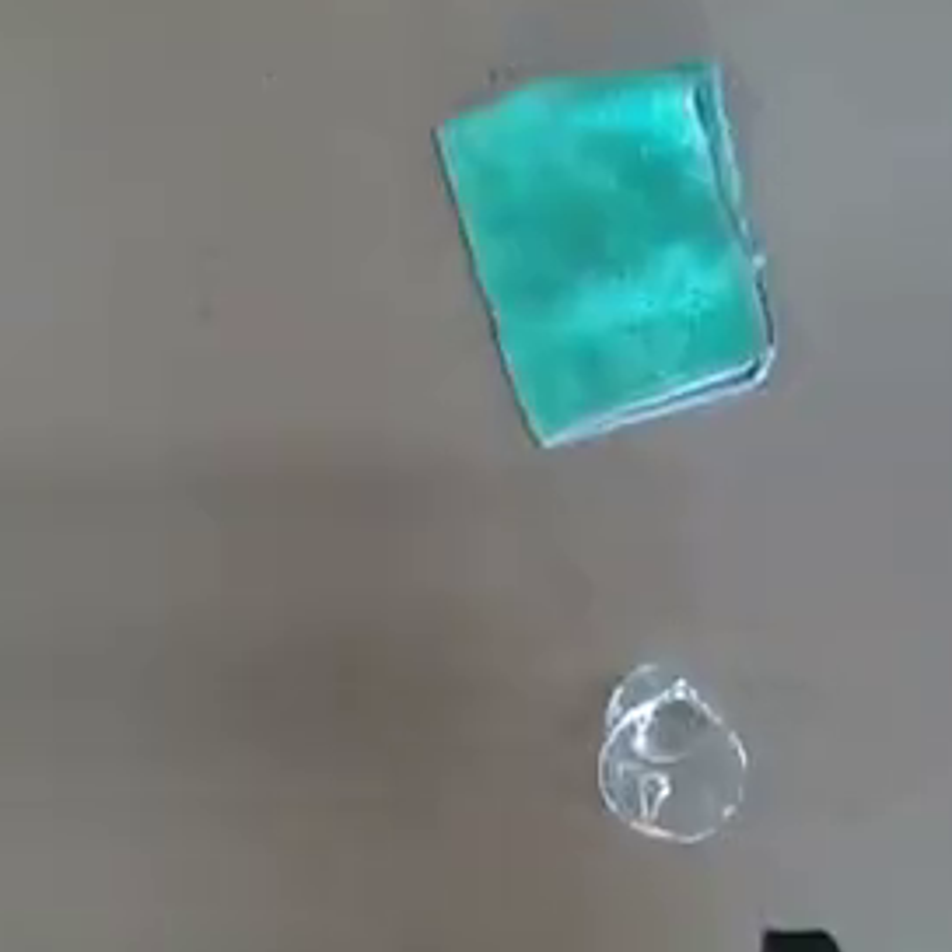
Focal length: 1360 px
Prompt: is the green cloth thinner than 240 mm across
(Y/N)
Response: Y

